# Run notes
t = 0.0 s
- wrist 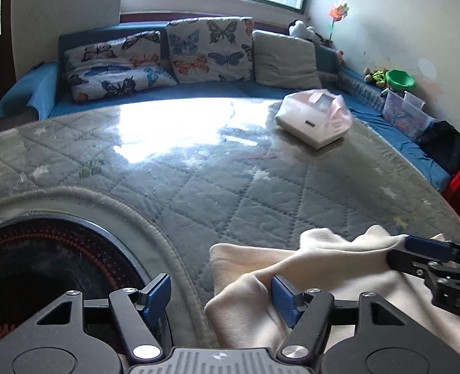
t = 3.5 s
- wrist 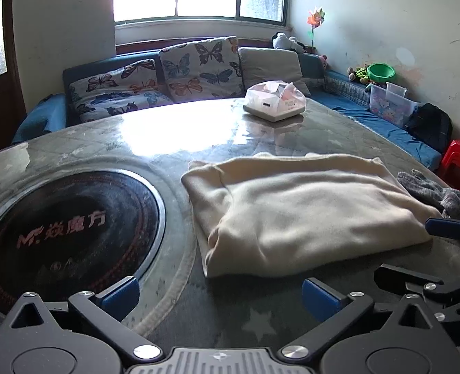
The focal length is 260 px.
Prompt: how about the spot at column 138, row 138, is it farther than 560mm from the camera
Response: No.

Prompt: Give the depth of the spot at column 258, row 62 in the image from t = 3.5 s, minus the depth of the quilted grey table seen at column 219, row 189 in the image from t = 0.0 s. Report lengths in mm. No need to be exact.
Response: 1633mm.

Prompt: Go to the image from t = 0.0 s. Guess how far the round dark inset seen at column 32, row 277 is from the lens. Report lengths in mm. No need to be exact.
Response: 142mm.

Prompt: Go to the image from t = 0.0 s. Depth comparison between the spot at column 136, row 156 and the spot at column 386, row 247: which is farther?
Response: The spot at column 136, row 156.

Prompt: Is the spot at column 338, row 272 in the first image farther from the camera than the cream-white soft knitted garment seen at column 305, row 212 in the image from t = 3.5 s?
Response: No.

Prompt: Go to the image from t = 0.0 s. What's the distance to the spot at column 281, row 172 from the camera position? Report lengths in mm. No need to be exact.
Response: 287mm.

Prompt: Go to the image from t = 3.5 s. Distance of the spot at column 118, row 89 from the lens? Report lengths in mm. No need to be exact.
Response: 1485mm.

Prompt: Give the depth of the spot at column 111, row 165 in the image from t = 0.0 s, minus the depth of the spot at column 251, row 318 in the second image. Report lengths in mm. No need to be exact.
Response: 91mm.

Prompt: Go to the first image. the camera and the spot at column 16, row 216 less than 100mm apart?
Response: No.

